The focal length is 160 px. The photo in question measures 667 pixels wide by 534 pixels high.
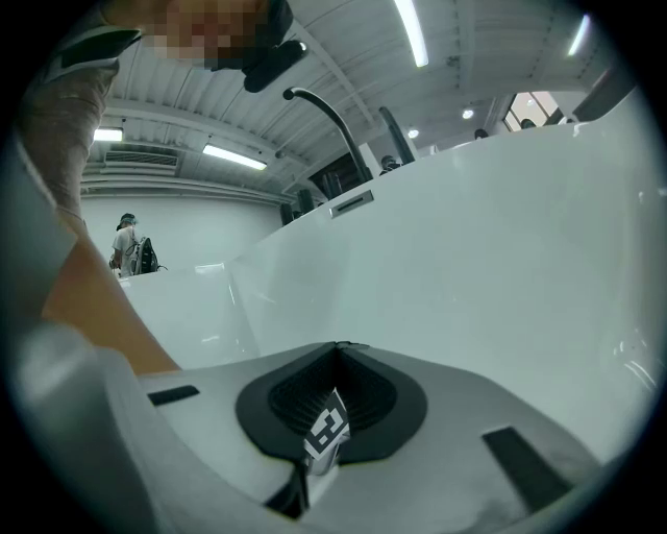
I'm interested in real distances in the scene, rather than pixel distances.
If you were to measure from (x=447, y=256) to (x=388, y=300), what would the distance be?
14.8 centimetres

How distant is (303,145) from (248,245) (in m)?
2.510

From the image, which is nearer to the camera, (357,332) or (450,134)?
(357,332)

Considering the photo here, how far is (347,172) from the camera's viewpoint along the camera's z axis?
3.620 metres

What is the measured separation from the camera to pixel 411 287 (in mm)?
292

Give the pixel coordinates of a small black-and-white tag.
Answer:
[328,428]

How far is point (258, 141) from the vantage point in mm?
2133

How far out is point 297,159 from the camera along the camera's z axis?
2.923 m

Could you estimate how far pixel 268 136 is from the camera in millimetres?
2188

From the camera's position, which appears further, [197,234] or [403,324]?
[197,234]

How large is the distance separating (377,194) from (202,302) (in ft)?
2.755

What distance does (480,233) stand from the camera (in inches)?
8.40

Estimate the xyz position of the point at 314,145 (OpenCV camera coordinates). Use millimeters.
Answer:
(-427, -2425, 2782)

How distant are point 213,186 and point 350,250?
354.9 centimetres

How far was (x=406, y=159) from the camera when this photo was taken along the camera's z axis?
294mm

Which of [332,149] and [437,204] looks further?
[332,149]

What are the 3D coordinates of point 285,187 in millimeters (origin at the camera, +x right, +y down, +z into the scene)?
(-1389, -2121, 4021)

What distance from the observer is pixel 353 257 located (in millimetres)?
354
